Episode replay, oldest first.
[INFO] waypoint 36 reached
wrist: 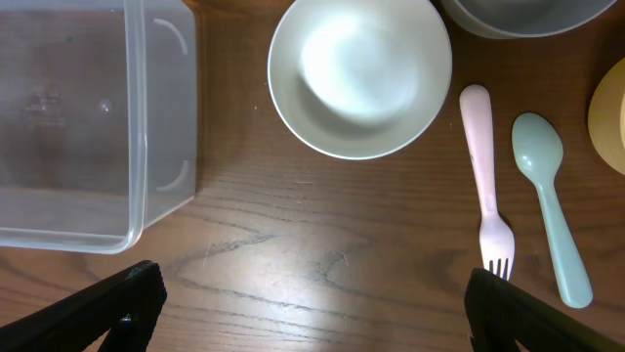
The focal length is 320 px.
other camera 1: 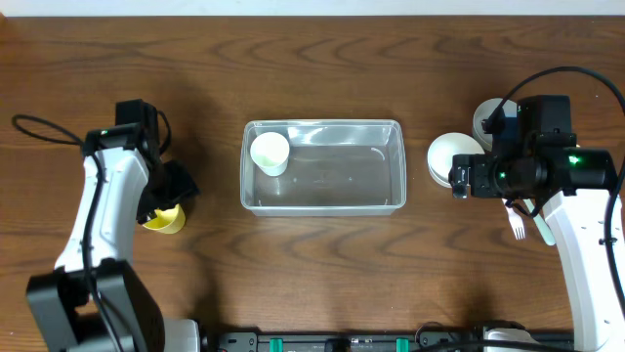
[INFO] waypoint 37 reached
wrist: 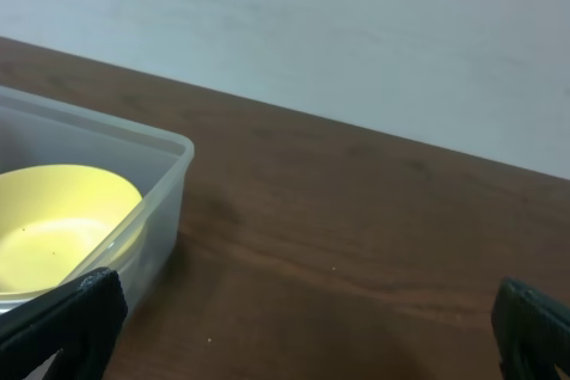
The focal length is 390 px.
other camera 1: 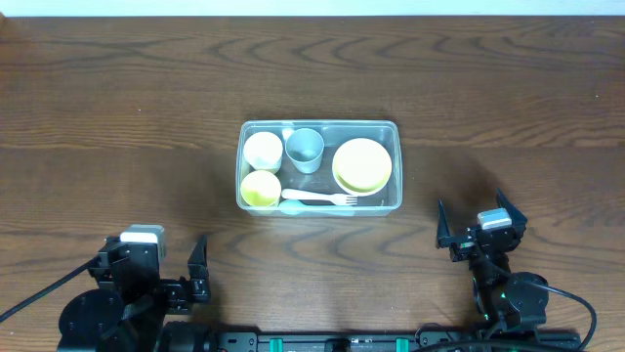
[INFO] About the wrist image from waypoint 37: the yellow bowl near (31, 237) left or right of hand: left
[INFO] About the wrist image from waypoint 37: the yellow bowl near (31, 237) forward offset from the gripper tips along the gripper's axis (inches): 6
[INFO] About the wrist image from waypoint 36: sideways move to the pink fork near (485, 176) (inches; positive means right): +5
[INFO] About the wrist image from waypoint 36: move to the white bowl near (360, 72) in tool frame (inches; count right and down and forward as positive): [+2, -2, +7]
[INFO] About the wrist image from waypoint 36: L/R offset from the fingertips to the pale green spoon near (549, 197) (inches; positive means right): +7
